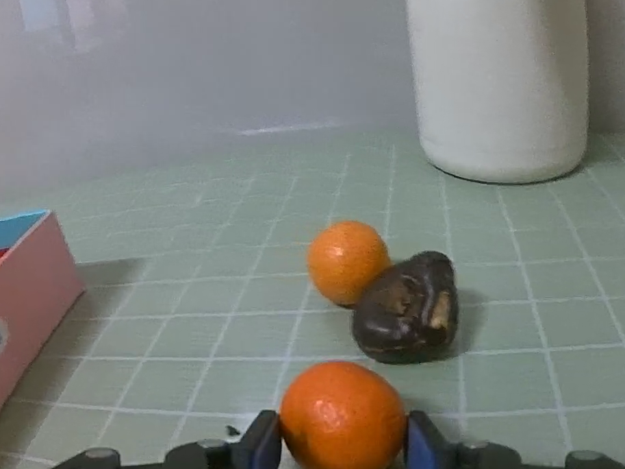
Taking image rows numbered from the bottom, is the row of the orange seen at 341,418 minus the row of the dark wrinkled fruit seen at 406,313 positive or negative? Negative.
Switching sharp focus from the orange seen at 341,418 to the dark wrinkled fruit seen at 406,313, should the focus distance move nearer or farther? Farther.
